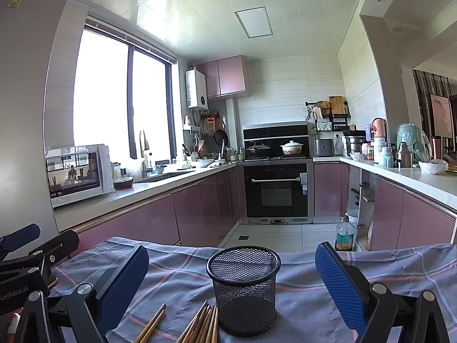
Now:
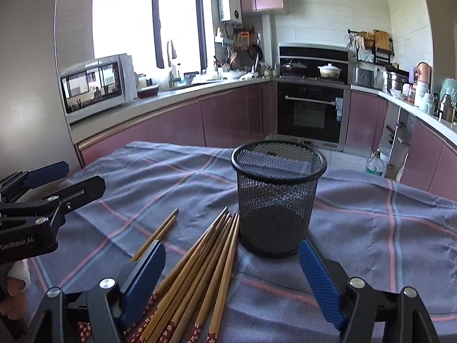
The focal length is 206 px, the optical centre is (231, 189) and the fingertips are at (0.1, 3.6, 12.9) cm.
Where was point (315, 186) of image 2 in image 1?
[274, 280]
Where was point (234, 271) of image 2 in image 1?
out of view
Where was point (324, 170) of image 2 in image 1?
[278, 268]
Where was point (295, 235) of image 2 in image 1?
[264, 316]
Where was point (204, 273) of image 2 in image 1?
out of view
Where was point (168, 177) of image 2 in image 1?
[153, 275]
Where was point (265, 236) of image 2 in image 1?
[240, 321]
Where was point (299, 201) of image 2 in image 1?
[265, 291]
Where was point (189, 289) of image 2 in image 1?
out of view
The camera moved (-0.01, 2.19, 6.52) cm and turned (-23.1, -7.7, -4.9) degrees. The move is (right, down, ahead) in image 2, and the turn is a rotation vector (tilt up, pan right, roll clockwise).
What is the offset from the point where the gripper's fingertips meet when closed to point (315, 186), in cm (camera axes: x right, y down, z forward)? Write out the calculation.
Match in image 1: (274, 280)
Lens distortion: too large to triangulate
Estimated depth ≈ 17.7 cm
Right of the camera ≈ 7.7 cm
Down from the camera ≈ -0.3 cm
Offset = (right, down, depth) - fingertips = (7.7, -0.3, 17.7) - (0.1, 3.6, 12.9) = (7.6, -3.9, 4.8) cm
Between the fingers? no
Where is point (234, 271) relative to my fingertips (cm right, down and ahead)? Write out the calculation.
Match in image 1: out of view, so can't triangulate
Estimated depth ≈ 19.4 cm
Right of the camera ≈ 0.3 cm
Down from the camera ≈ 8.1 cm
Offset = (right, down, depth) - fingertips = (0.3, 8.1, 19.4) - (0.1, 3.6, 12.9) = (0.2, 4.5, 6.5) cm
Between the fingers? no
